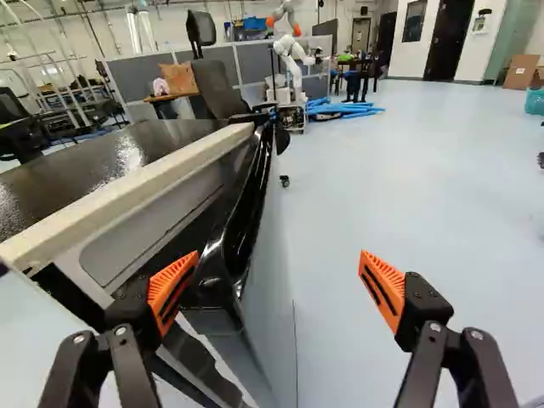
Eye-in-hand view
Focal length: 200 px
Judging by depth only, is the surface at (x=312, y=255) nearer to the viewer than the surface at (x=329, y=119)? yep
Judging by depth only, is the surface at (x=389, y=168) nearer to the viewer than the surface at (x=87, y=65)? yep
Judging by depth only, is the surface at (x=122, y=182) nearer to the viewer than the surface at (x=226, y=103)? yep
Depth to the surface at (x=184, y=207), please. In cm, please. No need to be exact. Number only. 43
